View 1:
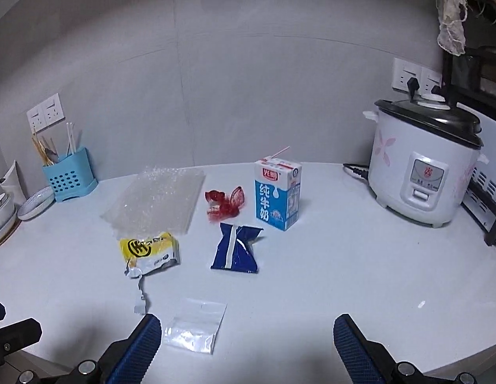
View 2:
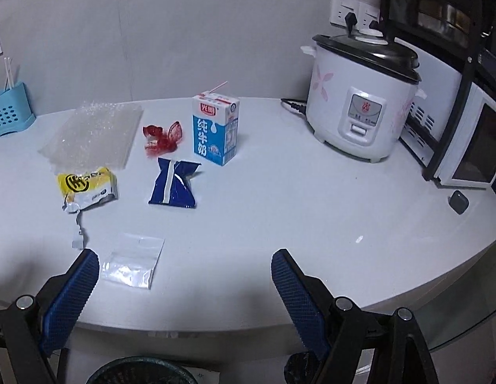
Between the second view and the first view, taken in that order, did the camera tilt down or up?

Up.

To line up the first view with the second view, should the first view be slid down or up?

Up.

